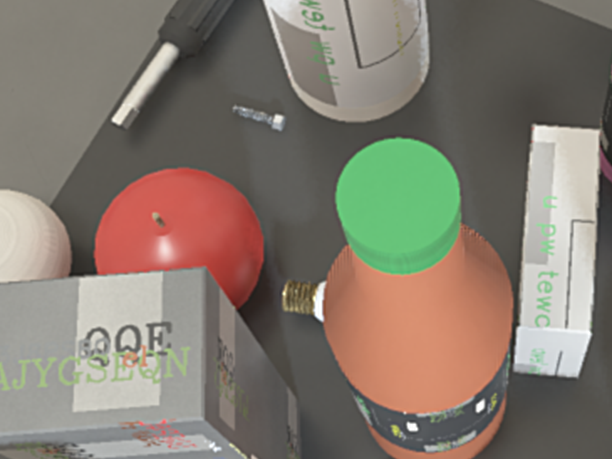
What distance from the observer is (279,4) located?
1.551 ft

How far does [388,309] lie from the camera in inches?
13.10

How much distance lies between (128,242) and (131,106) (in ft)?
0.31

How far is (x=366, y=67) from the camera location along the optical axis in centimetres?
50.6

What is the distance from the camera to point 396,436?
0.44m

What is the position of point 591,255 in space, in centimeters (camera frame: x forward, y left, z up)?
(44.4, -10.6, -1.0)

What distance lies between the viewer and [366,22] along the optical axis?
18.59 inches

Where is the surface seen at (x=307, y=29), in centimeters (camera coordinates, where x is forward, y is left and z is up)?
(47.9, -0.1, 8.0)

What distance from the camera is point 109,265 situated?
1.606 feet

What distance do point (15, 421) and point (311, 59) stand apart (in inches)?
8.84

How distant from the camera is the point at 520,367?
1.628 feet

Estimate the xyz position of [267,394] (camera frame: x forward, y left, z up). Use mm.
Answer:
(431, 13, -58)

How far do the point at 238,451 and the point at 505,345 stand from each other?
88mm

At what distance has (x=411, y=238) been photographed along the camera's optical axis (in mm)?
288

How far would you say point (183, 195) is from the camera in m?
0.49
